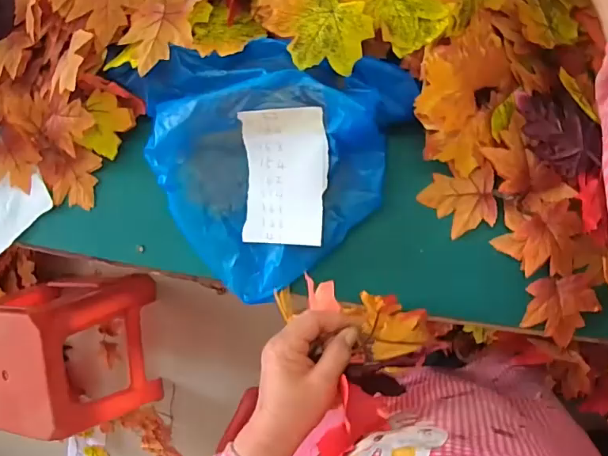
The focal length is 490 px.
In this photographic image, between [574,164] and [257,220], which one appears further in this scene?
[257,220]

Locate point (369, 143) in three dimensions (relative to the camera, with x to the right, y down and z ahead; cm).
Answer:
(6.3, -8.3, 47.3)

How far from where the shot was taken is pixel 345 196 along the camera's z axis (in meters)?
0.505

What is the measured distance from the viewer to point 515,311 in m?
0.483

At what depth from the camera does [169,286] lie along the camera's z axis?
4.417ft

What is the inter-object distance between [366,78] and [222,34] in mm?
162

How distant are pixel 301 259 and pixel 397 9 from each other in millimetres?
272

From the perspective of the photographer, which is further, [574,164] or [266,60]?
[266,60]

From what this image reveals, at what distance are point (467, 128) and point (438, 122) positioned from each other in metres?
0.036

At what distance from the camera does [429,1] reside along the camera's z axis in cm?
42.6

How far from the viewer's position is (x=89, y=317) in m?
1.016

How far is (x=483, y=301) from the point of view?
1.619ft

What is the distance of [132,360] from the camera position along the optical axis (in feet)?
3.910

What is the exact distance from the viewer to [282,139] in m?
0.489

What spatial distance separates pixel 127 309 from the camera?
1157mm

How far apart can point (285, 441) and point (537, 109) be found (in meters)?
0.379

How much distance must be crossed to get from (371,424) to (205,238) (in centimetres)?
27.3

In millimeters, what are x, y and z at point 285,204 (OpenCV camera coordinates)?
(-19, -24, 505)

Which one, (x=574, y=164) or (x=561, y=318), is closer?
(x=574, y=164)

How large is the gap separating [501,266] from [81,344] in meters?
1.343

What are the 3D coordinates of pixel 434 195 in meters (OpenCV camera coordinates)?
(0.138, -0.036, 0.507)
